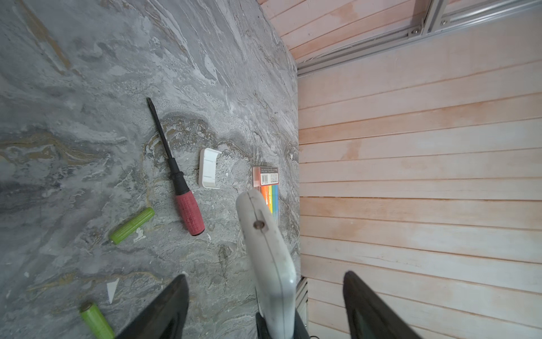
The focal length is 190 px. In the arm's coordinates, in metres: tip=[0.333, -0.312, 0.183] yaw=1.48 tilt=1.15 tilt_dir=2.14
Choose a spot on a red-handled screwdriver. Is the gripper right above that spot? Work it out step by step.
Red-handled screwdriver: pixel (177, 176)
Where the gripper would land: (102, 247)
Error right in the image: about 0.062 m
Error up in the image: about 0.068 m
Image right, in the arm's axes = (cos(yaw), sin(yaw)) = (cos(1.48), sin(1.48)) = (0.091, 0.996)
Image up, in the arm's axes = (-sin(yaw), cos(yaw)) = (-0.996, 0.091)
Move = error right * image right + error up * image up = 0.062 * (0.091, 0.996) + 0.068 * (-0.996, 0.091) = (-0.062, 0.068) m
New position = tip + move = (0.333, -0.312) + (-0.062, 0.068) = (0.271, -0.244) m
Length of the move = sqrt((-0.062)^2 + 0.068^2) = 0.092 m
Lined up (within 0.02 m)? 0.092 >= 0.02, so no
